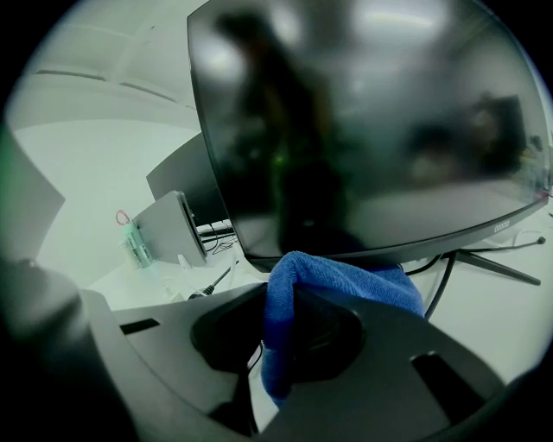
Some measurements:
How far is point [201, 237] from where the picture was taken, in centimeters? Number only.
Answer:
62.9
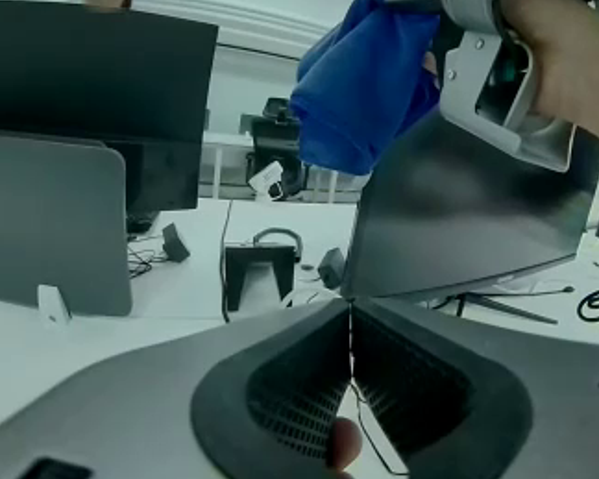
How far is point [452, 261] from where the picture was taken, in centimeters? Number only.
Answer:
34.2
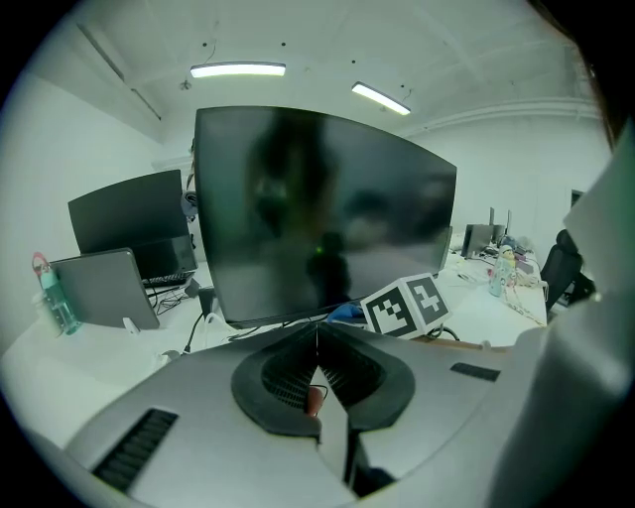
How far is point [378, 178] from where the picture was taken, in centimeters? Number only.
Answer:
23.8
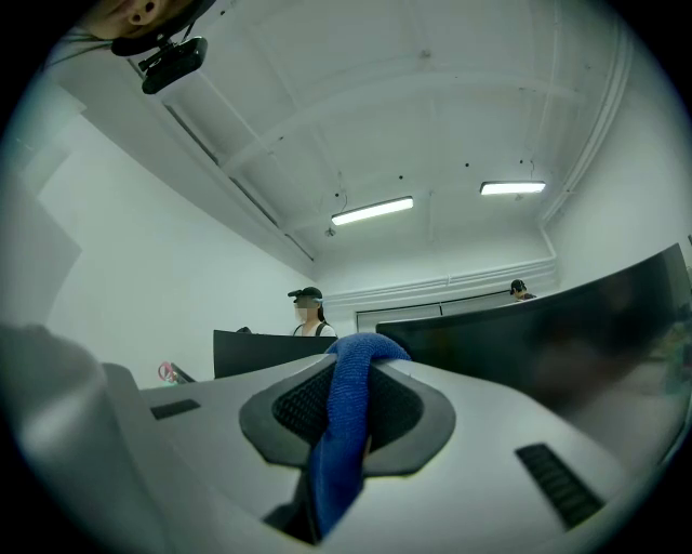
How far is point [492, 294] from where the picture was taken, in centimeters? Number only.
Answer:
265.1
